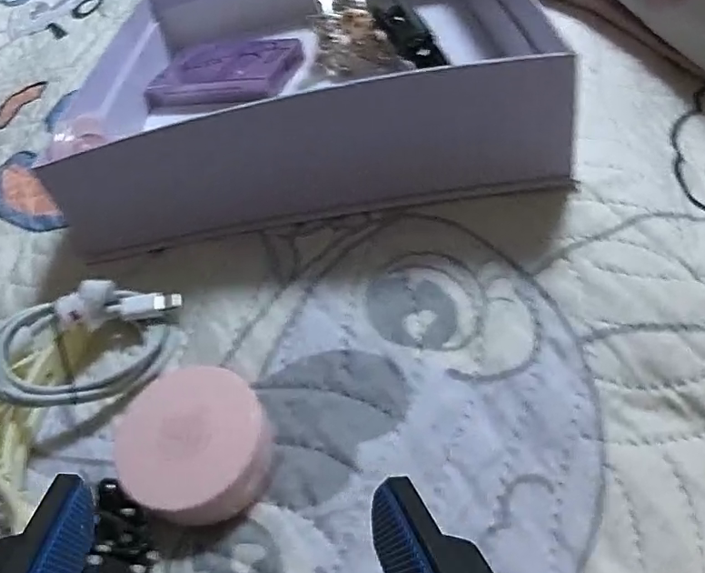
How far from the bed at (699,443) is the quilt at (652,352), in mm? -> 35
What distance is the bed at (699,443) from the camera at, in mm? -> 149
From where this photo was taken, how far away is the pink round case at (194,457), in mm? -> 152
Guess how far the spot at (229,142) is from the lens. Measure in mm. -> 202
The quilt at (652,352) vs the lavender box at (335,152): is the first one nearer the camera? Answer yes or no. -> yes
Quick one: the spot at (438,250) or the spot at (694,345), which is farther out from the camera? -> spot at (438,250)
